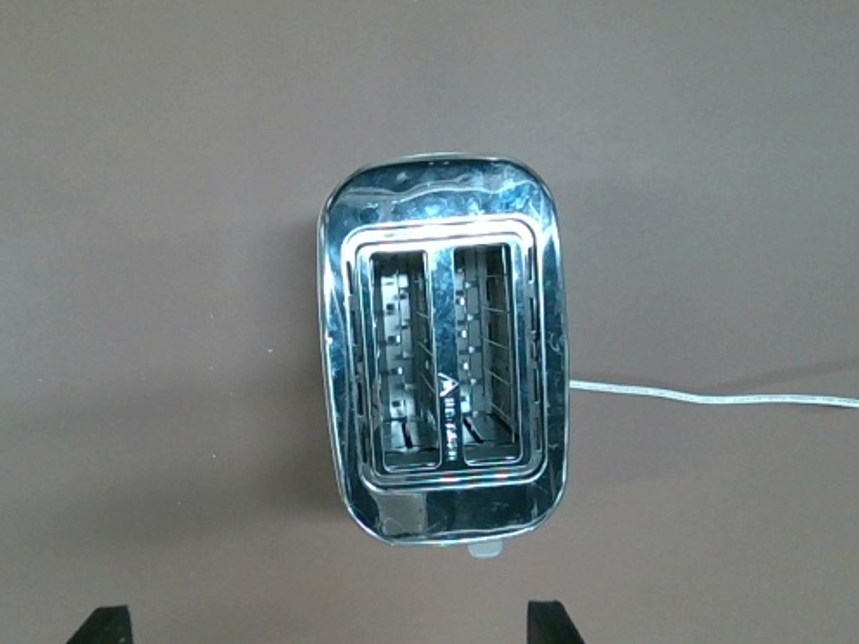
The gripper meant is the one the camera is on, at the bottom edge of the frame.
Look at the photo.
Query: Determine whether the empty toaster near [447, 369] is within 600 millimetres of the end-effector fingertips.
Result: yes
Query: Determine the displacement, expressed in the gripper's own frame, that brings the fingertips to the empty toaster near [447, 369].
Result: right: 59 millimetres, up: 30 millimetres and forward: 265 millimetres
